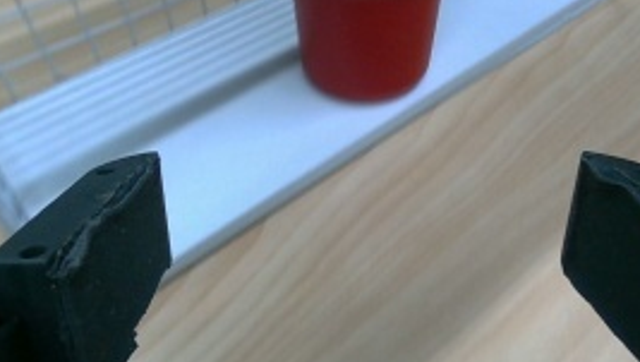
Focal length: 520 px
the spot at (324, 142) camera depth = 25.8 cm
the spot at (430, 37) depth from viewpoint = 26.0 cm
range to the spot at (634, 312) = 8.3 cm
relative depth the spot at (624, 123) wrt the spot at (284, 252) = 4.3 cm
